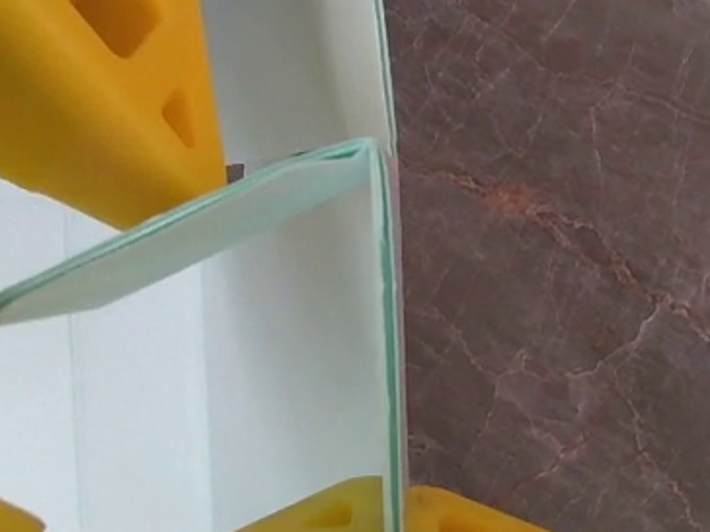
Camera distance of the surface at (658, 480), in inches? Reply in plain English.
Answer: Seen from the camera, the surface at (658, 480) lies at a depth of 9.6 in.
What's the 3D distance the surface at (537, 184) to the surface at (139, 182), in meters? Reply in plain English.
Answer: Between the surface at (537, 184) and the surface at (139, 182), the distance is 0.188 m.
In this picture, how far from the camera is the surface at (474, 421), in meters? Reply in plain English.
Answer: The surface at (474, 421) lies at roughly 0.249 m from the camera.
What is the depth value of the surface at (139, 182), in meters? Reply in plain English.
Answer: In camera coordinates, the surface at (139, 182) has a depth of 0.092 m.
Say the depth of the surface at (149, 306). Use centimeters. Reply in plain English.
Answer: Looking through the camera, the surface at (149, 306) is about 21.7 cm away.
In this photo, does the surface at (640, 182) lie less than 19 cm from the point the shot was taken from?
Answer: No
